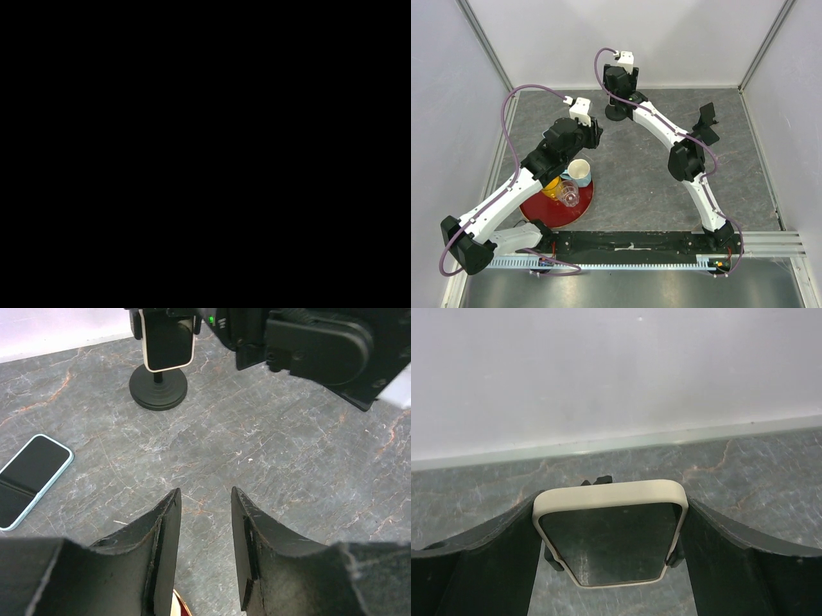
Q: Where along the depth axis is the cream case near (610, 535), counting from the camera (inches)? Roughly is fine. Number only.
A: 5
Q: Give me the depth of the spot at pixel (503, 430). (in inches) Roughly is fine. Number only.
A: 16
Q: How far into the scene is the spot at pixel (781, 517), counting from the camera (inches)? Roughly is fine. Number only.
A: 13
Q: The spot at pixel (469, 552) is less than 2 inches from camera, true? True or false?
A: false
Q: Can you tell how far the spot at pixel (603, 362) is from the camera (inches)? Roughly is fine. Number only.
A: 12
Q: Please tell me the depth of the spot at pixel (557, 340) as seen from the camera. (in inches) Roughly is fine. Number only.
A: 11
Q: Tell me if the spot at pixel (799, 320) is beyond 5 inches from the camera. True or false?
A: true
Q: what depth is the spot at pixel (577, 436) at
(in inches) Roughly is fine. Number only.
A: 17
